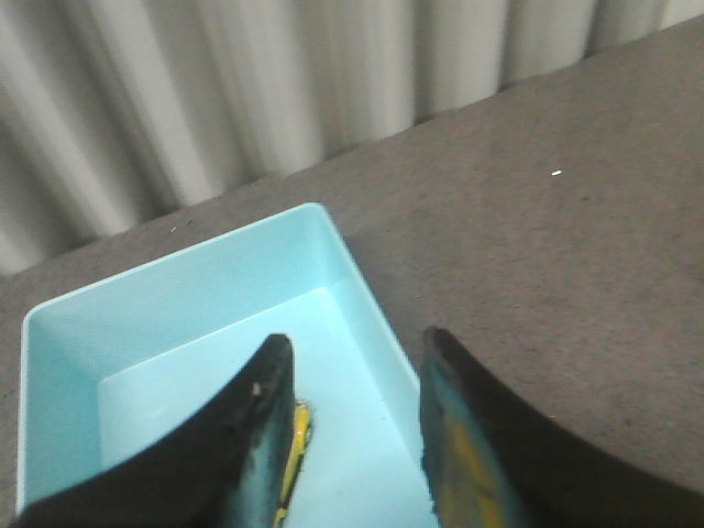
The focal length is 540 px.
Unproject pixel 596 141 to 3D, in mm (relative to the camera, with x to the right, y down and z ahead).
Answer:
(277, -114, 619)

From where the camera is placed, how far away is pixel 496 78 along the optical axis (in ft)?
2.236

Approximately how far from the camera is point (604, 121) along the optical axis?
2.102 feet

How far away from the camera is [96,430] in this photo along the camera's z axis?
43.2 centimetres

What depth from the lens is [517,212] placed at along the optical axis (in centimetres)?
55.6

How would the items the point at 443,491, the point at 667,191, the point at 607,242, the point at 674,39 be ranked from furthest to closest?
the point at 674,39 → the point at 667,191 → the point at 607,242 → the point at 443,491

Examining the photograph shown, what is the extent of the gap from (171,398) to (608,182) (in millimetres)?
475

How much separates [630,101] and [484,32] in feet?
0.654

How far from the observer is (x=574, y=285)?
1.602 feet

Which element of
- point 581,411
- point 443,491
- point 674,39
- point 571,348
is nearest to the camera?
point 443,491

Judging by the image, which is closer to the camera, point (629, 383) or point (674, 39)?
point (629, 383)

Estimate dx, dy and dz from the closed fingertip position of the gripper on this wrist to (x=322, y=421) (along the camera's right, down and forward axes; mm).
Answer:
(-23, 105, 302)

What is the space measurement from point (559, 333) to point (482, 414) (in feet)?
1.346

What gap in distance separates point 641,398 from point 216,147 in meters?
0.460

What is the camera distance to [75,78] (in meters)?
0.494

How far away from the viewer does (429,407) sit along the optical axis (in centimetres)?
10.7

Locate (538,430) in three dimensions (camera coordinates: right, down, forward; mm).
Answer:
(26, 26, 75)

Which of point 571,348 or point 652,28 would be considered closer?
point 571,348

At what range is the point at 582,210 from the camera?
54.9cm

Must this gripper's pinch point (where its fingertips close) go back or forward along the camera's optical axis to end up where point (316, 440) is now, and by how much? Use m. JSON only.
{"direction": "forward", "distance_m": 0.293}

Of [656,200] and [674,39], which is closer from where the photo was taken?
[656,200]

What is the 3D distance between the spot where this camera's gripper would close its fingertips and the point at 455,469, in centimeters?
3.2

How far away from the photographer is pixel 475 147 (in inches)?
24.98

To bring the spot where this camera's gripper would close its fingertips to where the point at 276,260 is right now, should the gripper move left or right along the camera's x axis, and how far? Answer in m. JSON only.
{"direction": "left", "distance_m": 0.063}

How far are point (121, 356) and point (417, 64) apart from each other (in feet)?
1.430

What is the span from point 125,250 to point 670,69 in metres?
0.693

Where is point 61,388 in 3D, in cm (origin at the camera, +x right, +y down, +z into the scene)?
(-21.7, 10.9, 40.7)
